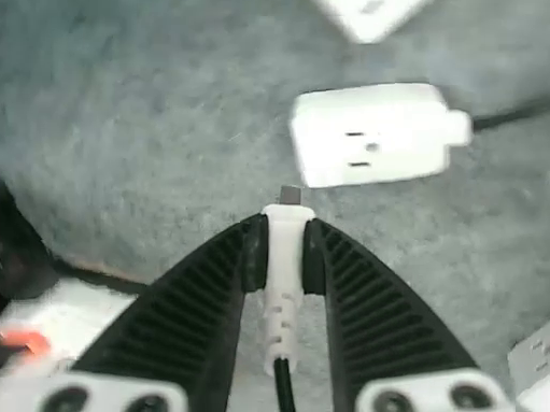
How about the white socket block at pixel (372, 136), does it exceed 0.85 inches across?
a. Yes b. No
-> a.
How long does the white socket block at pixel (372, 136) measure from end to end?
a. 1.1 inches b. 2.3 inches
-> b.
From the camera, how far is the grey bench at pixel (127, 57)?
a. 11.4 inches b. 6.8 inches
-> b.
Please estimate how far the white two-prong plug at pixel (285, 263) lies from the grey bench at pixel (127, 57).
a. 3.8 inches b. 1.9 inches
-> a.
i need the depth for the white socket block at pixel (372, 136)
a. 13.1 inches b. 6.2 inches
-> b.
